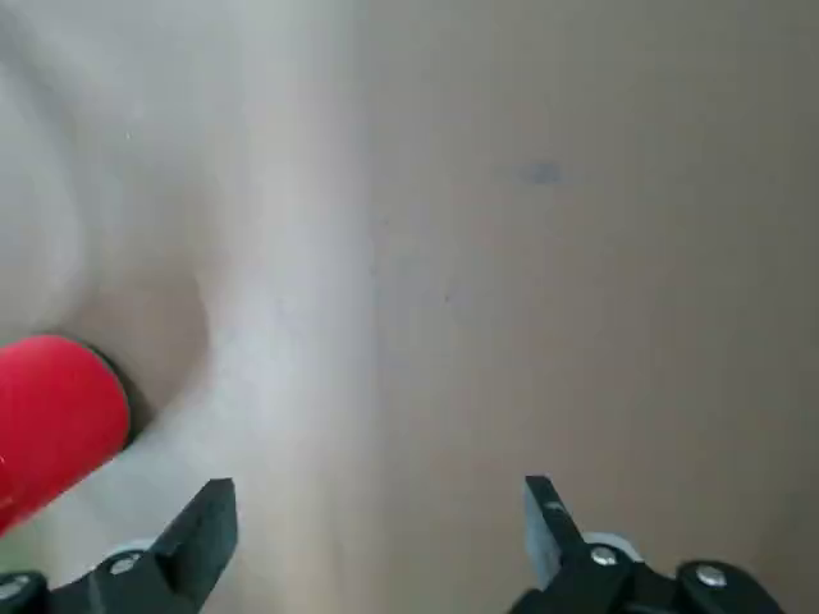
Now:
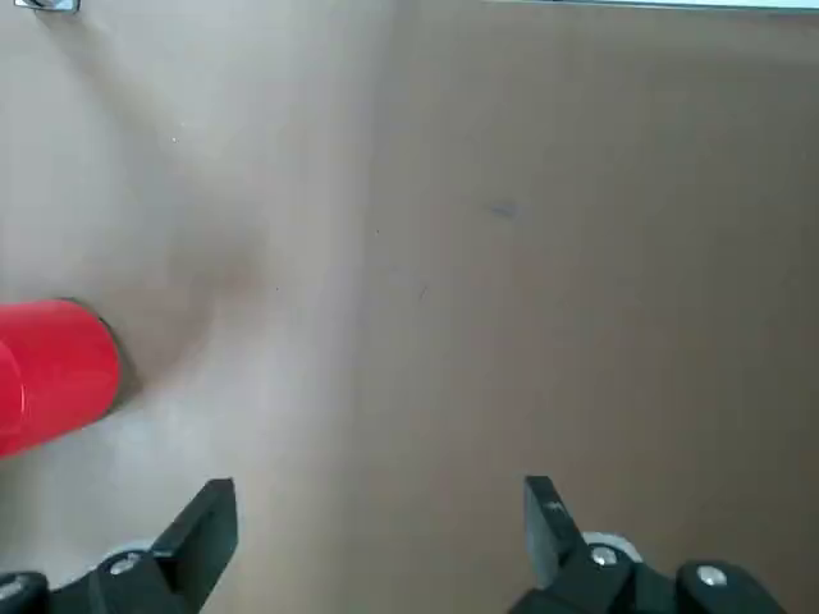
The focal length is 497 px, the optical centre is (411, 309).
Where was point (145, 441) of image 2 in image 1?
[167, 469]
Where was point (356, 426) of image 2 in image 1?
[385, 444]
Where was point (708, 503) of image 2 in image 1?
out of view
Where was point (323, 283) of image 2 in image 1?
[324, 288]
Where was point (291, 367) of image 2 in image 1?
[303, 386]
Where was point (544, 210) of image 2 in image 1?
[595, 167]
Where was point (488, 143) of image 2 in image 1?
[512, 84]
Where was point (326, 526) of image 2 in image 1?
[368, 545]
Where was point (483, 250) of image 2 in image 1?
[516, 228]
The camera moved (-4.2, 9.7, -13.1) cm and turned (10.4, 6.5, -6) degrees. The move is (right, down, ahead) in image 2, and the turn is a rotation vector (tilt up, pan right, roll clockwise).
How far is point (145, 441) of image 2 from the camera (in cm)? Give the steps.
In image 1: (167, 469)
Lens distortion: small
With the camera's turn undone = (167, 469) rotated by (-10.4, -6.5, 6) degrees = (46, 557)
Disparity in y = 557 - 441 = 116 px
Pixels from centre = 557 - 309 = 248 px
Depth = (focal length × move down - pixels from centre × move ahead) / disparity = (497 × 9.7 - 248 × (-13.1)) / 116 = (4820.9 - (-3248.8)) / 116 = 8069.7 / 116 = 69.6 cm
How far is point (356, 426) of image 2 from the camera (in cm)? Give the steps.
In image 1: (385, 444)
Lens distortion: small
With the camera's turn undone = (385, 444) rotated by (-10.4, -6.5, 6) degrees = (304, 543)
Disparity in y = 543 - 426 = 117 px
Pixels from centre = 543 - 309 = 234 px
Depth = (focal length × move down - pixels from centre × move ahead) / disparity = (497 × 9.7 - 234 × (-13.1)) / 117 = (4820.9 - (-3065.4)) / 117 = 7886.3 / 117 = 67.4 cm
